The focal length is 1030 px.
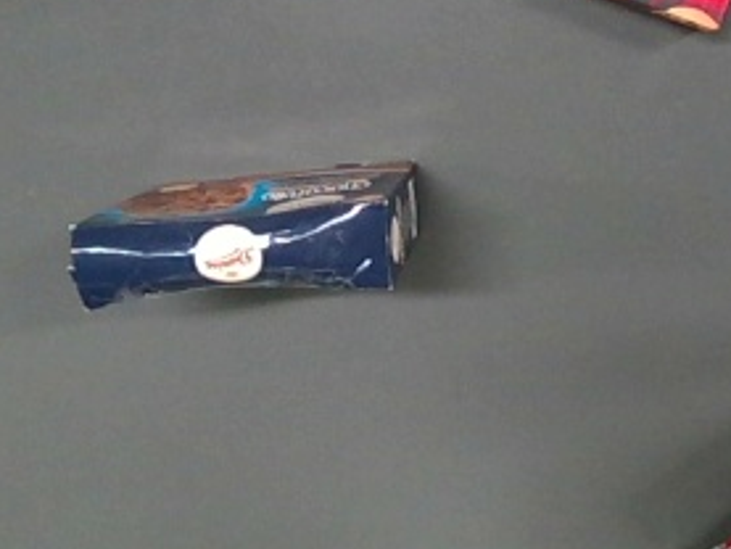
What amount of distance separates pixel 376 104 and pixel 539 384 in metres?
0.185

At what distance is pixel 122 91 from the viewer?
0.578 meters

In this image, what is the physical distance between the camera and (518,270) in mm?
574

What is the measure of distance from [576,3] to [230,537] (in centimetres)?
37.6

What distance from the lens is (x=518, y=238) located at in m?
0.569

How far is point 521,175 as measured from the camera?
0.558m

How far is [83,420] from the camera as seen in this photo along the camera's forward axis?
2.075 feet

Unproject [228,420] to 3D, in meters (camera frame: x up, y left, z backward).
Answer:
(-0.085, 0.078, -0.624)

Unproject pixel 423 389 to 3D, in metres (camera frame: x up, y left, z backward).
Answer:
(-0.067, -0.036, -0.604)

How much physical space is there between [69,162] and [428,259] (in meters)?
0.205

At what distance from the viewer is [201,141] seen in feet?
1.900

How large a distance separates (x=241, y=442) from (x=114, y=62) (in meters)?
0.230

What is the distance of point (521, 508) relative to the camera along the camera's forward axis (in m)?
0.616

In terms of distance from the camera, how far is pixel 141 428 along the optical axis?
2.074 feet

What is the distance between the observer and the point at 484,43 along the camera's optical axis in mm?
541

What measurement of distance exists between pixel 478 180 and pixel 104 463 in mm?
281

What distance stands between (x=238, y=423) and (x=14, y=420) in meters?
0.131

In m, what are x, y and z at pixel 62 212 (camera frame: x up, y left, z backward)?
(0.035, 0.166, -0.597)
